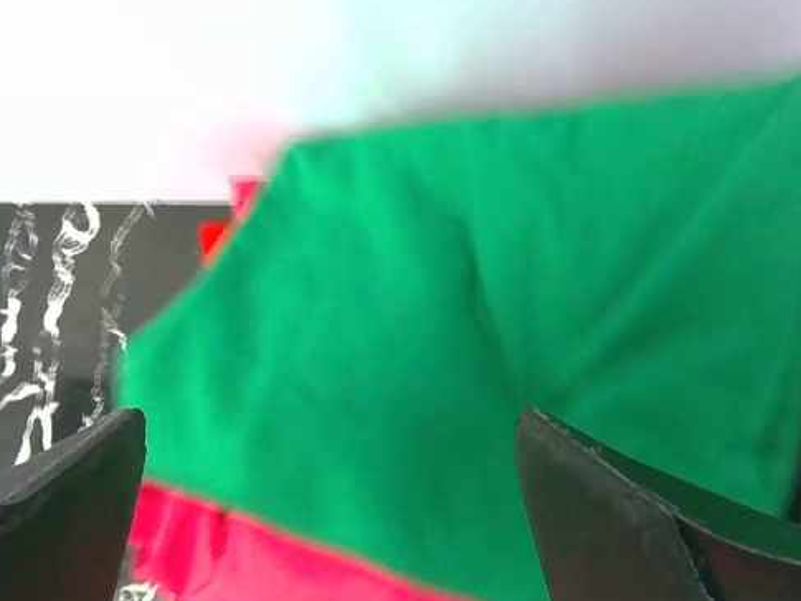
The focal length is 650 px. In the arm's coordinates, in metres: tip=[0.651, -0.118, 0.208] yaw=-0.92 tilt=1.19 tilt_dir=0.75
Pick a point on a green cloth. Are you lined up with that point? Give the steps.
Green cloth: at (601, 266)
Going straight down, the gripper lands at: (380, 459)
Error right in the image ≈ 0.074 m
Error up in the image ≈ 0.056 m
Image right, in the arm's axes = (cos(yaw), sin(yaw)) = (cos(-0.92), sin(-0.92)) = (0.606, -0.796)
Image up, in the arm's axes = (-sin(yaw), cos(yaw)) = (0.796, 0.606)
Move = error right × image right + error up × image up = 0.074 × (0.606, -0.796) + 0.056 × (0.796, 0.606) = (0.089, -0.025) m
Goal = tip + move = (0.651, -0.118) + (0.089, -0.025) = (0.740, -0.143) m
Distance to move = √(0.089² + (-0.025)²) = 0.092 m
Lined up (within 0.02 m)? 0.092 ≥ 0.02, so no
